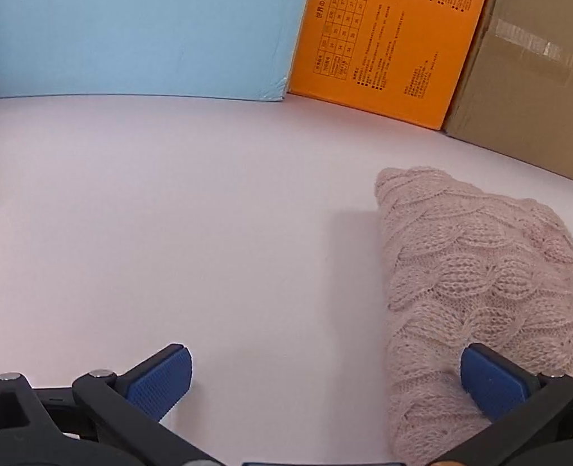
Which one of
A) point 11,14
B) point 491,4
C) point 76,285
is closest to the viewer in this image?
point 76,285

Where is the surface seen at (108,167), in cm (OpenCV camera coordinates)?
(-12.5, -4.6, 27.5)

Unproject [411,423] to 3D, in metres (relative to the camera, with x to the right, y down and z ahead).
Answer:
(0.041, 0.064, 0.128)

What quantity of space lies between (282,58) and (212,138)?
0.465ft

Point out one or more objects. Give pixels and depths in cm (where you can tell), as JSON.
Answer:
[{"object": "folded pink cable-knit sweater", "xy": [503, 274]}, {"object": "blue box", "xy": [126, 5], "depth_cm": 34.6}, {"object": "orange box", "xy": [391, 21], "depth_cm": 43.0}, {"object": "pink table", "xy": [154, 218], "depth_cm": 23.7}]

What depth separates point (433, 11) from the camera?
1.361 feet

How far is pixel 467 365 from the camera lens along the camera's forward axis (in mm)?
124

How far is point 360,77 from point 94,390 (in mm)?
462

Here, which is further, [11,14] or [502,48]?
[502,48]

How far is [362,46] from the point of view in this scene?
45.0 cm

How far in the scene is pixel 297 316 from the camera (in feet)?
0.631

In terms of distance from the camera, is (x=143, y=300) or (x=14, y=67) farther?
(x=14, y=67)

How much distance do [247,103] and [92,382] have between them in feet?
1.265

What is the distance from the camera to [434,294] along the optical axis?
169 mm

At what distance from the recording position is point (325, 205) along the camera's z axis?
284 millimetres

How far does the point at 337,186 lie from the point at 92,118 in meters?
0.225

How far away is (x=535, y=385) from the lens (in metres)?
0.090

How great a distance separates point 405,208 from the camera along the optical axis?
222 mm
